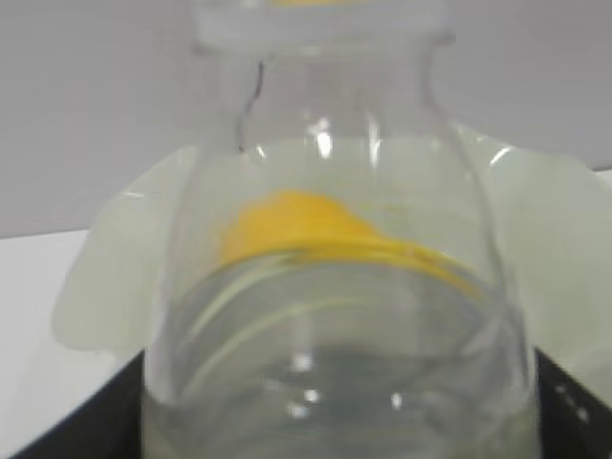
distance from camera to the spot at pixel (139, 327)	9.0 in
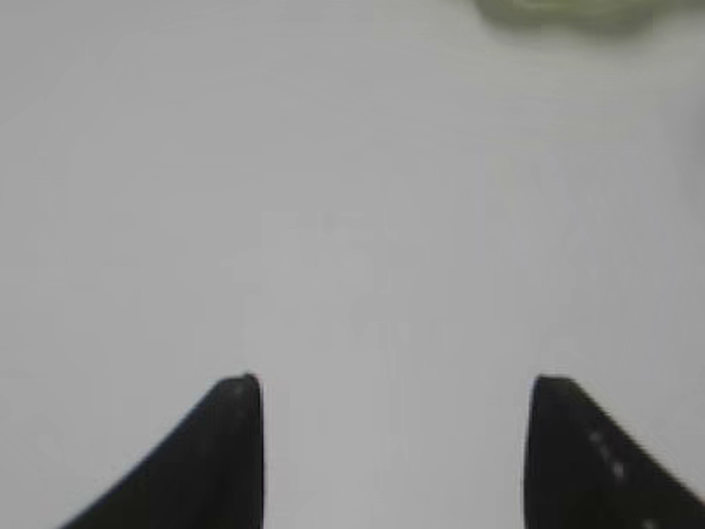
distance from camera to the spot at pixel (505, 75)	20.4 in
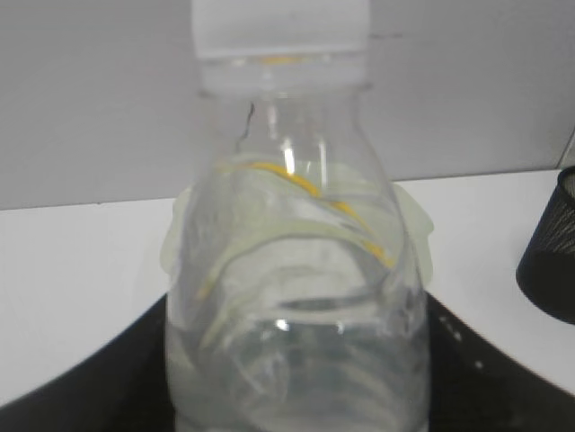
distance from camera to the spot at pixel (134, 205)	17.7 in
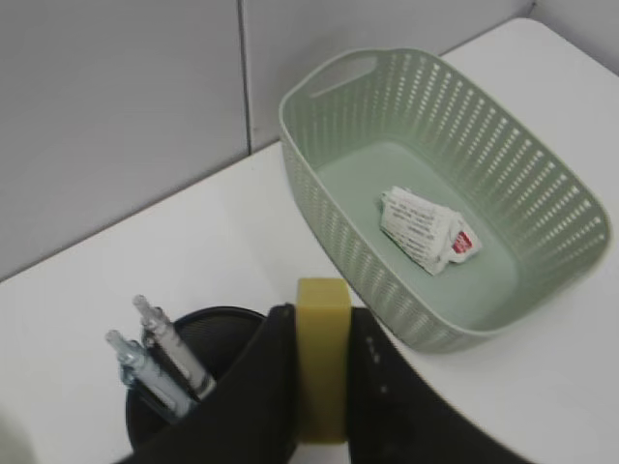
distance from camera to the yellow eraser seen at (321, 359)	4.1 in
